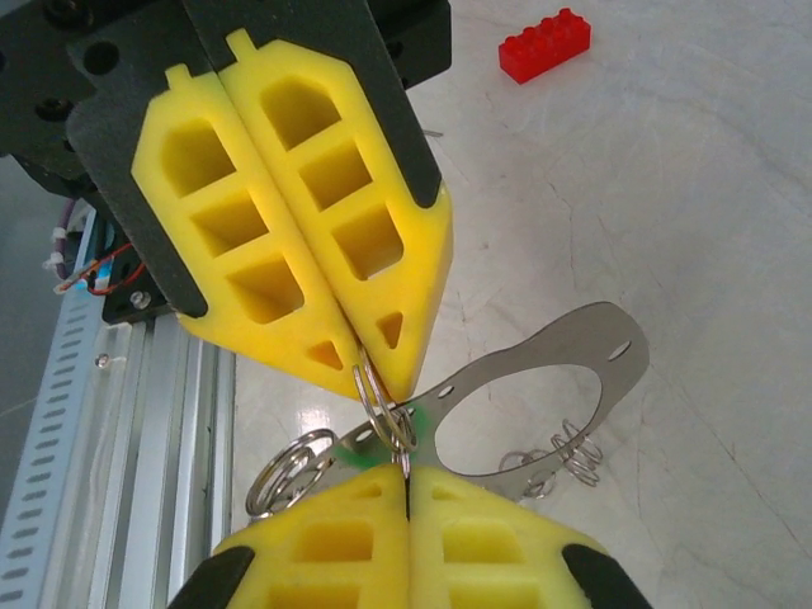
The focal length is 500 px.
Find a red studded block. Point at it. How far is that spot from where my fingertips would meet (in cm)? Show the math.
Where the fingertips would meet: at (408, 494), depth ~ 9.3 cm
Red studded block: at (546, 45), depth ~ 37.6 cm
Forward = object depth - fingertip depth = 37.6 - 9.3 = 28.3 cm
Right of the fingertips ~ 11.0 cm
Down from the fingertips ~ -23.4 cm
Straight-line distance = sqrt(forward**2 + right**2 + down**2) = sqrt(28.3**2 + 11.0**2 + (-23.4)**2) = 38.3 cm
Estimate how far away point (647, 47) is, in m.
0.375
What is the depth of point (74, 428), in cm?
32.9
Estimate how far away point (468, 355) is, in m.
0.285
